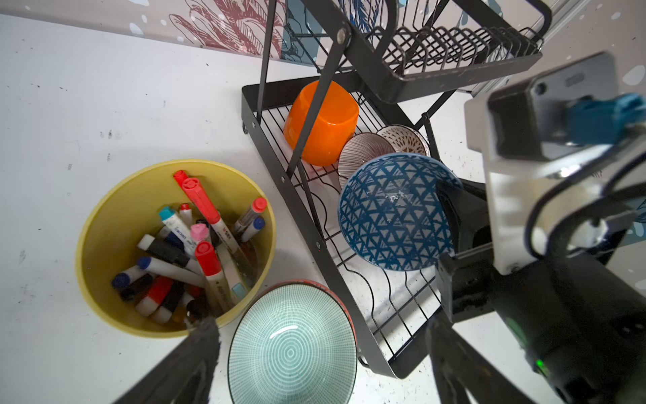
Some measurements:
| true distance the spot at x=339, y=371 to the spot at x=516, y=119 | 9.1in. |
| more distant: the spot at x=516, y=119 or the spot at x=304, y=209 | The spot at x=304, y=209. |
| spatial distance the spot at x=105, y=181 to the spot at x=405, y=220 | 14.7in. |
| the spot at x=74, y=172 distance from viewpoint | 11.4in. |
